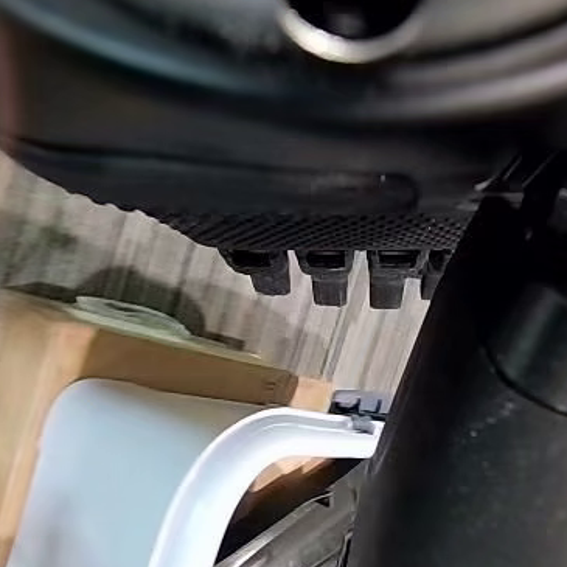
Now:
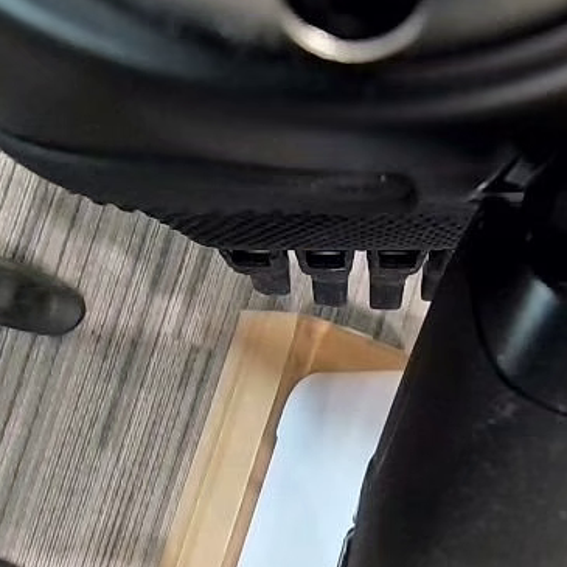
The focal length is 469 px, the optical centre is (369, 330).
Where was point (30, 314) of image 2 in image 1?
out of view
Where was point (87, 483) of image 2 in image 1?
out of view
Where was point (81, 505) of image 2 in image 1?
out of view
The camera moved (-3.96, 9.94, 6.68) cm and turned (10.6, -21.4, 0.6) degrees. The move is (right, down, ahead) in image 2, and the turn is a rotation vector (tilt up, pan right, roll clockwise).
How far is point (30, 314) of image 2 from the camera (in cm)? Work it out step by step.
Same point in image 1: out of view, so can't triangulate
Depth ≈ 47.2 cm
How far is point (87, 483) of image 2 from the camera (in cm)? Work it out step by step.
Same point in image 1: out of view, so can't triangulate
Depth ≈ 52.1 cm
